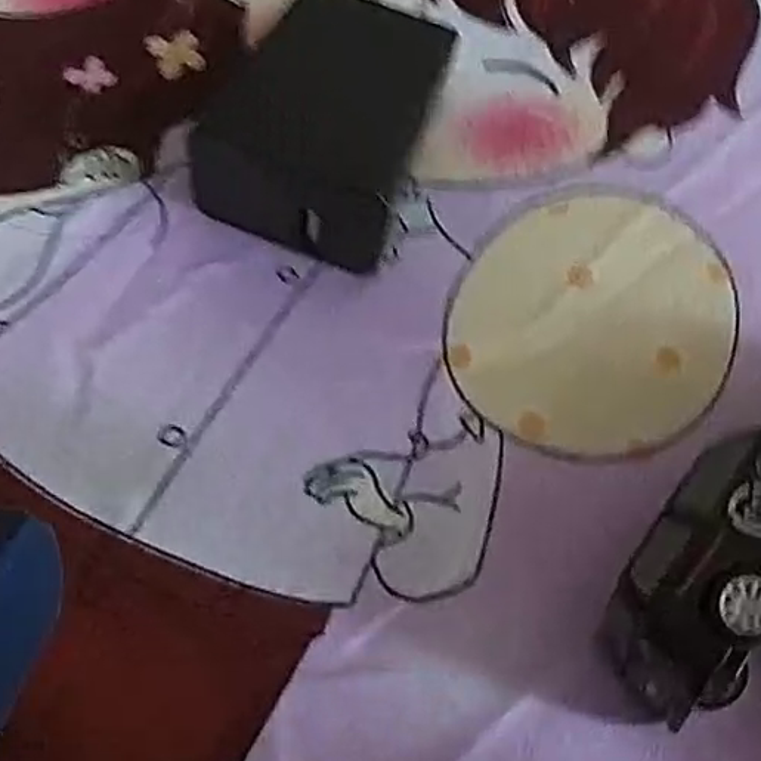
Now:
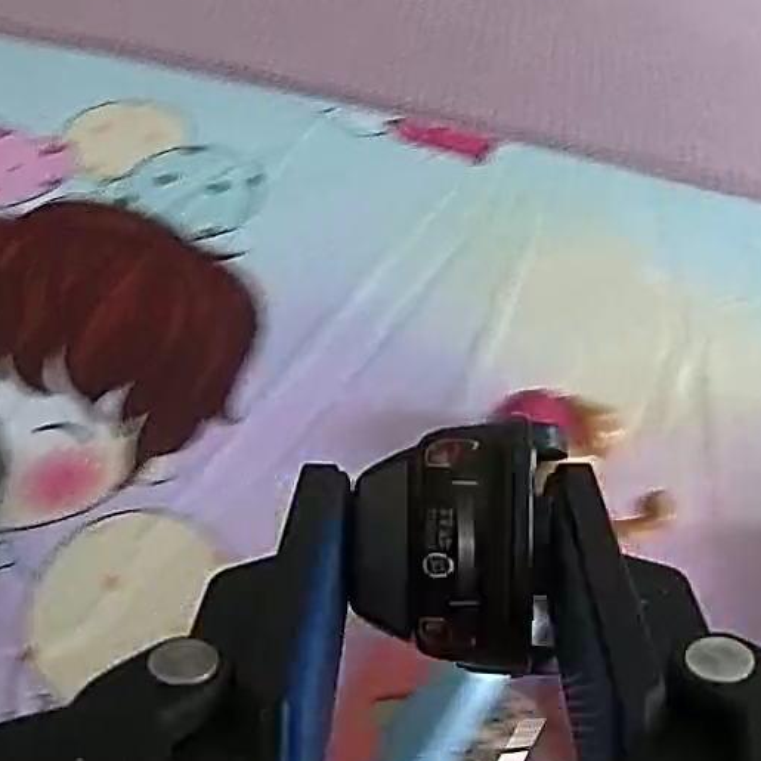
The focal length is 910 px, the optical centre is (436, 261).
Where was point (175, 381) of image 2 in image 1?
[661, 53]
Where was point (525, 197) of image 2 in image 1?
out of view
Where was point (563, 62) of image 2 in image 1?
out of view
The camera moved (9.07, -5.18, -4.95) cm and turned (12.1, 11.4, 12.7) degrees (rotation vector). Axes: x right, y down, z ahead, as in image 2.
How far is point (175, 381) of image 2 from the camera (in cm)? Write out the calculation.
In image 1: (661, 53)
Lens distortion: too large to triangulate
Estimated depth ≈ 29.2 cm
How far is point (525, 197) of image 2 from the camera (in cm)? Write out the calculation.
In image 1: out of view, so can't triangulate
Estimated depth ≈ 40.2 cm
